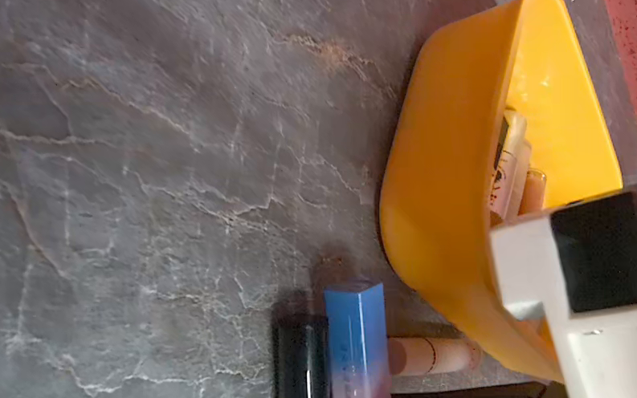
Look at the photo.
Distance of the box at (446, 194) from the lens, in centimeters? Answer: 23.3 cm.
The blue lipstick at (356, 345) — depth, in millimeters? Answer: Approximately 219 mm.
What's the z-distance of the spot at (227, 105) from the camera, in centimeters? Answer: 20.6 cm, roughly.
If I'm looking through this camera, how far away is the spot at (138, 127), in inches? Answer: The spot at (138, 127) sits about 7.1 in away.
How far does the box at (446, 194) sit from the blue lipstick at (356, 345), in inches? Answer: Just about 2.8 in.
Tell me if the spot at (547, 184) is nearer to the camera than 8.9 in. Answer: No
